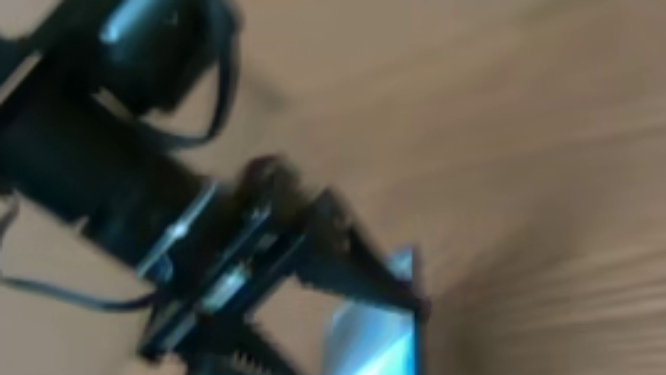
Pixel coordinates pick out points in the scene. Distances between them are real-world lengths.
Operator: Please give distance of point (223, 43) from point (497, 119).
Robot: 0.335 m.
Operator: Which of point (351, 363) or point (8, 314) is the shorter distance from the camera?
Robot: Point (351, 363).
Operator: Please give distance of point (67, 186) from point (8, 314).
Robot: 0.627 m.
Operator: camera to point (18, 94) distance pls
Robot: 0.344 m.
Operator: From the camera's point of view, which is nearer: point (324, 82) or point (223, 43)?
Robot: Point (223, 43).
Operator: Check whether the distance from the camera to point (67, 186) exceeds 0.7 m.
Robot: Nope.
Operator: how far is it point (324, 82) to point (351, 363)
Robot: 0.597 m.
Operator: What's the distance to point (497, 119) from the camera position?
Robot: 0.657 m.
